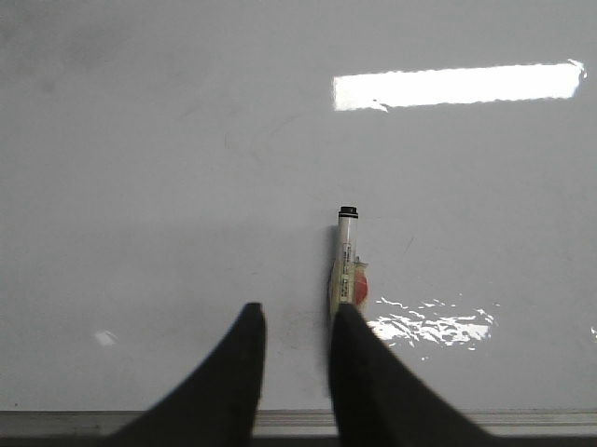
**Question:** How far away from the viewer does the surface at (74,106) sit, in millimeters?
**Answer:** Looks like 402 mm.

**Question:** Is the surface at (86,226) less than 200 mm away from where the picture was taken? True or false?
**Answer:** false

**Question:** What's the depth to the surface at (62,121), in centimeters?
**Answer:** It's about 40.0 cm away.

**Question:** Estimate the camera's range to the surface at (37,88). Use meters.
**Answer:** That's 0.406 m.

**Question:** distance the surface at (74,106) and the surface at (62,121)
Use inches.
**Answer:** I get 0.6 in.

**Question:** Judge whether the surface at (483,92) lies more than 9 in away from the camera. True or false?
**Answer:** true

